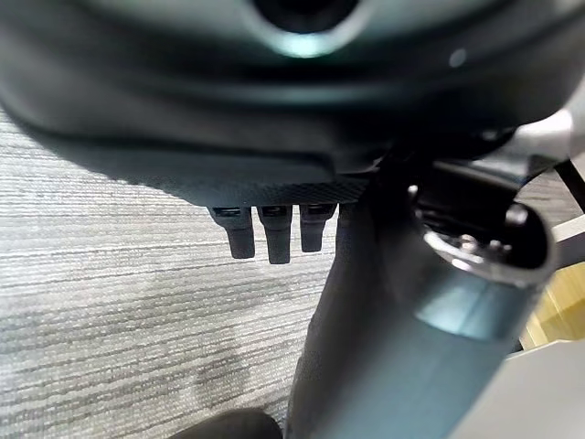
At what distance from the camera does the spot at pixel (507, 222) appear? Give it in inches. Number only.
2.5
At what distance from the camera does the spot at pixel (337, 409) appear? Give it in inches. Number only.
3.1
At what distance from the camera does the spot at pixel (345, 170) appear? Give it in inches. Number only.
2.8
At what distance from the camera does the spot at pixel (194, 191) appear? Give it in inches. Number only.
3.1
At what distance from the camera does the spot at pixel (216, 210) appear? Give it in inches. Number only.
4.2
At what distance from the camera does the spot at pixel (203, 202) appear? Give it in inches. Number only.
3.5
